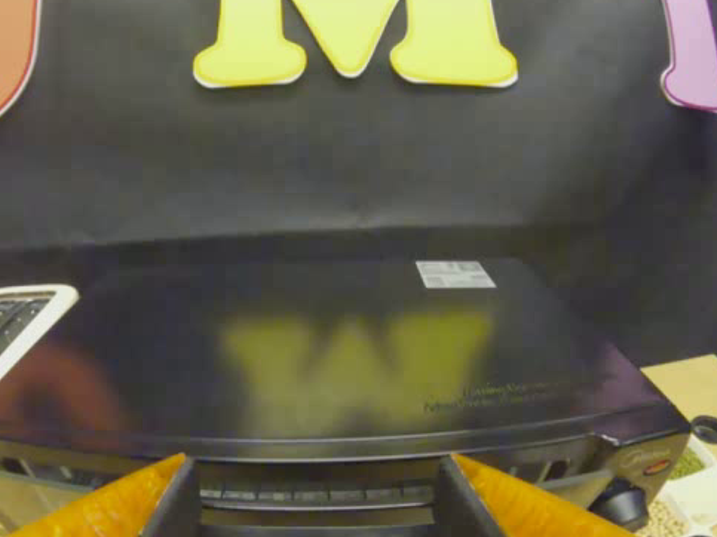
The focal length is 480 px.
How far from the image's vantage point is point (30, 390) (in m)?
0.173

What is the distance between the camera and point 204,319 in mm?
251

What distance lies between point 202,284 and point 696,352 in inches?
29.75

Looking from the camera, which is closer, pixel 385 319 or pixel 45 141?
pixel 385 319

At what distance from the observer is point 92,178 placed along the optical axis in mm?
425

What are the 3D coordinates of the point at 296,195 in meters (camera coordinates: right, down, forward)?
(-0.062, -0.085, 0.471)

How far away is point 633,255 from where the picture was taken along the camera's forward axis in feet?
1.827

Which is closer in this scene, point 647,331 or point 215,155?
point 215,155

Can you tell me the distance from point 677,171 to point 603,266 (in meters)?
0.193

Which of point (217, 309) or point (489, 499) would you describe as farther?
point (217, 309)

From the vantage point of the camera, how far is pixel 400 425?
17.0 cm

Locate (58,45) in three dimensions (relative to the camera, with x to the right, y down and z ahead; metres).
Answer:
(-0.308, -0.277, 0.375)

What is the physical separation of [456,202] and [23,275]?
0.483 meters

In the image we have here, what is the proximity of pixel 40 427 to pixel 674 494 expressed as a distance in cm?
45.4

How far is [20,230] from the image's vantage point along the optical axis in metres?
0.418

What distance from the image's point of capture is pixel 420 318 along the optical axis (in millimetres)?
257

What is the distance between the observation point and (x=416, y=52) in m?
0.453
